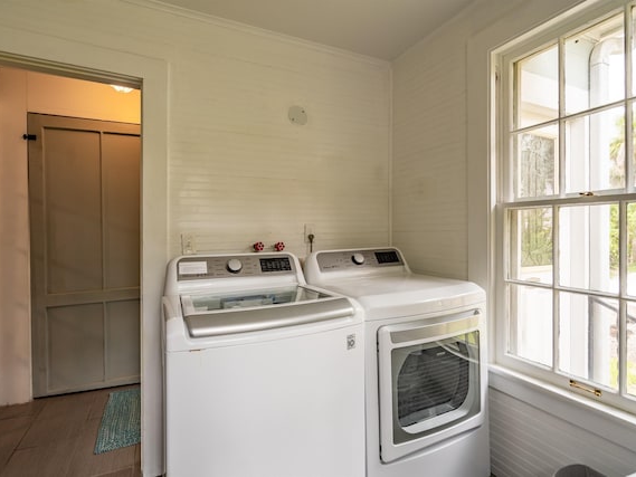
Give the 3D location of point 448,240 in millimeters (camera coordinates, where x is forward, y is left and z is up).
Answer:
(1910, -780, -14)

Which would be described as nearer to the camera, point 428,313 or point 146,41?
point 428,313

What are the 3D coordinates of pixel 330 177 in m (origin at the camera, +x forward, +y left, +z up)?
(2.20, -0.08, 0.42)

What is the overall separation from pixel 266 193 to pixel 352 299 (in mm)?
980

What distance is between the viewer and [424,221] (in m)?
2.10

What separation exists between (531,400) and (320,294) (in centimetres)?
107

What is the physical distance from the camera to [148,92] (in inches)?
66.9

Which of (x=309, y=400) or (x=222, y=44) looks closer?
(x=309, y=400)

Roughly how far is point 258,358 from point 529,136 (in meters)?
1.61

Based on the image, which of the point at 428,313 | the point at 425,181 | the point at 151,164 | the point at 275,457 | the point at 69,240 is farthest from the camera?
the point at 69,240

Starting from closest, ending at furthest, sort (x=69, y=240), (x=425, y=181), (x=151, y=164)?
(x=151, y=164)
(x=425, y=181)
(x=69, y=240)

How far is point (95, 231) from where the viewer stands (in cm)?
264

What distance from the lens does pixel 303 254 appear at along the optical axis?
2097mm

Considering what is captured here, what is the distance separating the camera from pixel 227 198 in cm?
190

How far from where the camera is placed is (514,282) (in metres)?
1.59

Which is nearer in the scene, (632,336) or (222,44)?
(632,336)

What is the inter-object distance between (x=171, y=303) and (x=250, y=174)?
94 cm

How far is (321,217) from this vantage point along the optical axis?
7.11ft

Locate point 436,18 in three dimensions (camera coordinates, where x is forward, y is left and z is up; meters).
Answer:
(1.85, -0.69, 1.27)

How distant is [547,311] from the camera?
1.50 meters

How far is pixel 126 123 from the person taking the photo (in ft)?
8.89

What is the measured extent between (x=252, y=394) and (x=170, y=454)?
0.28 metres

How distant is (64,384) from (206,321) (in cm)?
239
